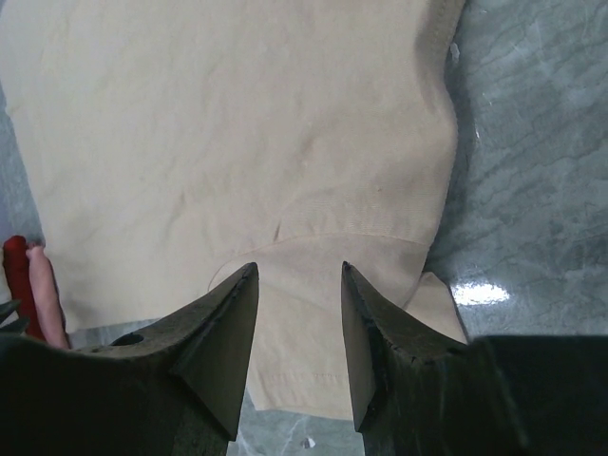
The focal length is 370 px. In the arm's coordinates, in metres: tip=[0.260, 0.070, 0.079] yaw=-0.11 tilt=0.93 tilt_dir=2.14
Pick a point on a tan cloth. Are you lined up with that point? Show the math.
Tan cloth: pixel (201, 138)
Where the gripper would land if it went straight down: (380, 242)
Error right in the image ≈ -0.158 m
Error up in the image ≈ 0.057 m
Image right, in the arm's axes = (cos(yaw), sin(yaw)) = (cos(-0.11), sin(-0.11)) = (0.994, -0.110)
Image up, in the arm's axes = (-sin(yaw), cos(yaw)) = (0.110, 0.994)
Move = error right * image right + error up * image up = -0.158 * (0.994, -0.110) + 0.057 * (0.110, 0.994) = (-0.151, 0.074) m
Goal = tip + move = (0.260, 0.070) + (-0.151, 0.074) = (0.109, 0.144) m
Length of the move = sqrt((-0.151)^2 + 0.074^2) = 0.168 m
Lined up (within 0.02 m)? 0.168 >= 0.02, so no
